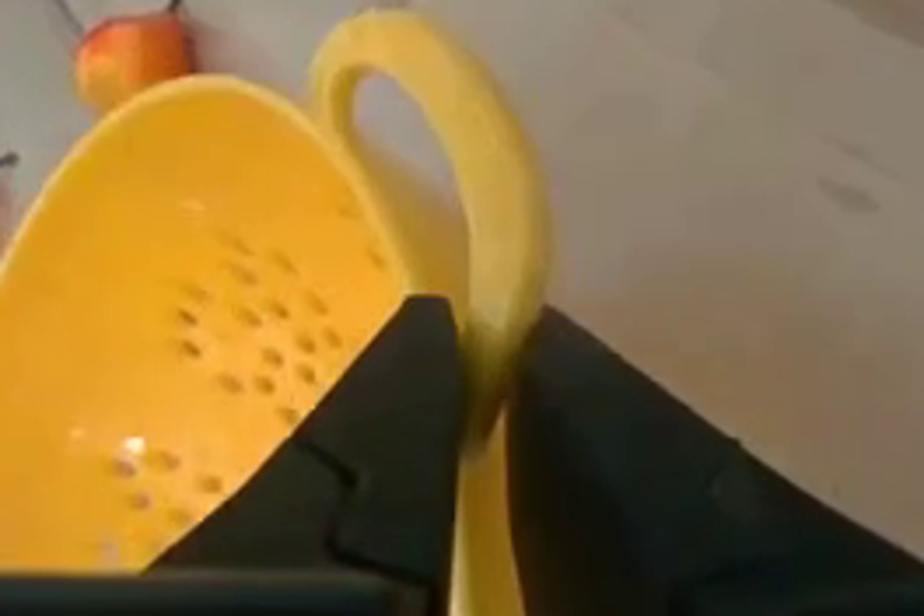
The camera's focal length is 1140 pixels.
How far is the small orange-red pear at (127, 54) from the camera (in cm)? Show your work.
Actual size: about 3.5 cm
Edges: (78, 79), (187, 25)
Apparent size = sqrt((187 - 78)^2 + (79 - 25)^2) = 122 px
Distance from the camera = focal length * actual size / apparent size = 1140 * 3.5 / 122 = 32.7 cm
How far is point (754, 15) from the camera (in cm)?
18.9
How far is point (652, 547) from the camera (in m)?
0.063
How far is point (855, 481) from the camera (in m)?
0.158
